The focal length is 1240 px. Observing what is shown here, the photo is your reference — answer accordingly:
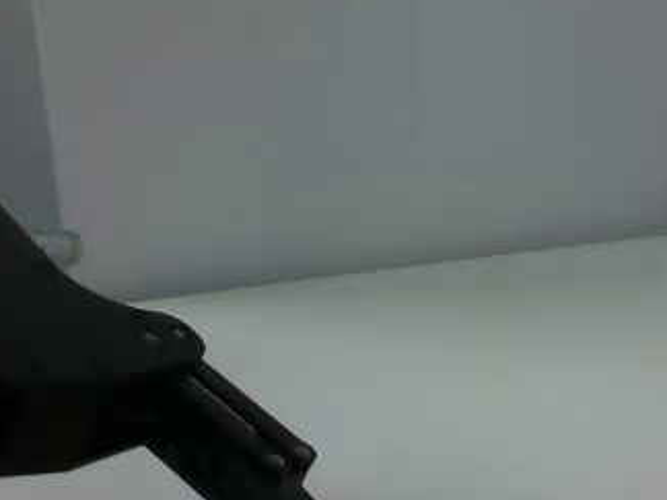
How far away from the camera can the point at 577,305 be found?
2.449ft

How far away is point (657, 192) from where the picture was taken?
892mm

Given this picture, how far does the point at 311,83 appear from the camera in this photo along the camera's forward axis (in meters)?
0.803

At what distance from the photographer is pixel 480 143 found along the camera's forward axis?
2.781 ft

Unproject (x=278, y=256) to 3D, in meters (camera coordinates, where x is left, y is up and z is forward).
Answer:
(0.036, -0.004, 0.828)

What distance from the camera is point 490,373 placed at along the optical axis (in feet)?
2.128

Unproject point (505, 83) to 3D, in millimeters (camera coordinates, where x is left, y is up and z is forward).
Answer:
(-117, 114, 842)

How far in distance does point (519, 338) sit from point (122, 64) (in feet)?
0.959

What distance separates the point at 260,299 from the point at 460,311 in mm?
131

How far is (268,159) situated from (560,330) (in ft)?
0.739

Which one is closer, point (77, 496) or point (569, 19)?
point (77, 496)

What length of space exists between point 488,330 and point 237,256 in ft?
0.621

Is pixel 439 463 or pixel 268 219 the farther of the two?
pixel 268 219

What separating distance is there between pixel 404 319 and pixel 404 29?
0.201 meters

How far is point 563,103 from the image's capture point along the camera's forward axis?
0.856m

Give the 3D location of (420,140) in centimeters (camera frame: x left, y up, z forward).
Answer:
(-5.9, 7.4, 83.5)

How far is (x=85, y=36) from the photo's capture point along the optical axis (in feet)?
2.474

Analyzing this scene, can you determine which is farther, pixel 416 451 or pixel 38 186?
pixel 38 186

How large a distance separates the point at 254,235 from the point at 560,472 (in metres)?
0.340

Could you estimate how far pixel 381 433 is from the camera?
0.582 metres

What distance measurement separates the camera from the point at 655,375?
2.072ft
